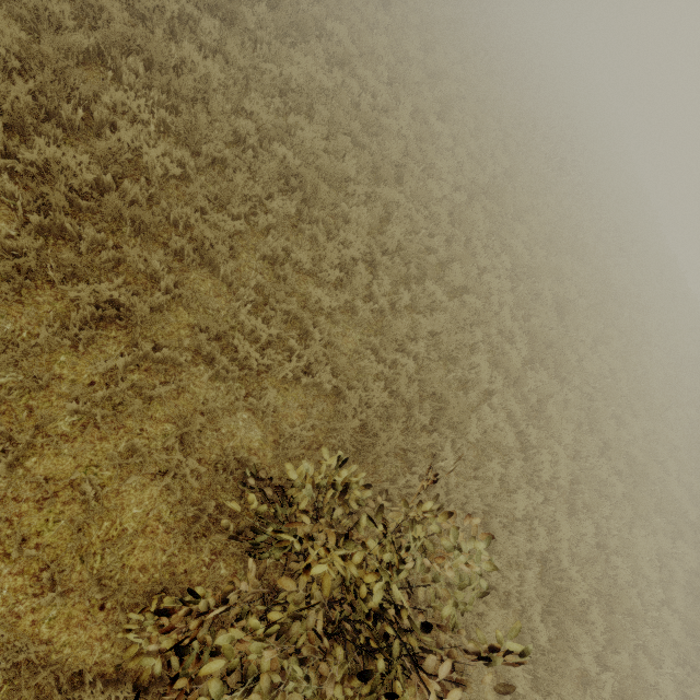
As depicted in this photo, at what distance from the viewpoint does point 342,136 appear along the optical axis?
8.54 metres

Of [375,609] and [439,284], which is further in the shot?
[439,284]

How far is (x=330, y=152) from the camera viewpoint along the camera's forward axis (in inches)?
320

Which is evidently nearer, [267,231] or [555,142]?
[267,231]

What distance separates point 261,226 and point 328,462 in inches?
176

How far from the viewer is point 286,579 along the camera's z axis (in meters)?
2.32

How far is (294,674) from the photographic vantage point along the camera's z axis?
2.28 meters

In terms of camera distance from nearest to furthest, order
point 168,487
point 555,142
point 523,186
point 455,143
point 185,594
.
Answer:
point 185,594 < point 168,487 < point 455,143 < point 523,186 < point 555,142

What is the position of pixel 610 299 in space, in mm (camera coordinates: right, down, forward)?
(11139, -2172, 14945)

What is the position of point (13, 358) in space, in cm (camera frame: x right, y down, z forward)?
(-328, 8, 341)

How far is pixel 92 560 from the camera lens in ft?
11.4

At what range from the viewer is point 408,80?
38.9 ft

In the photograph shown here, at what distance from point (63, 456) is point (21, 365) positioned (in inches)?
40.1

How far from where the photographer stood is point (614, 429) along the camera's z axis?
33.9ft

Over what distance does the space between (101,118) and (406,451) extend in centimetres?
702

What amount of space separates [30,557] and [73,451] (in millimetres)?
972

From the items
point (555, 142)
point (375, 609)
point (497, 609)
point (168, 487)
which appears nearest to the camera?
point (375, 609)

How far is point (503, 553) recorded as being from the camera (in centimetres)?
593

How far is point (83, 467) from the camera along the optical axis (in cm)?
372

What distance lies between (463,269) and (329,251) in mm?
4442

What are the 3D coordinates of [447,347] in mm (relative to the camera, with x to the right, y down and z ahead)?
(2092, -58, 7480)

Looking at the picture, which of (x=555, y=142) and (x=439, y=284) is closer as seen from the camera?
(x=439, y=284)
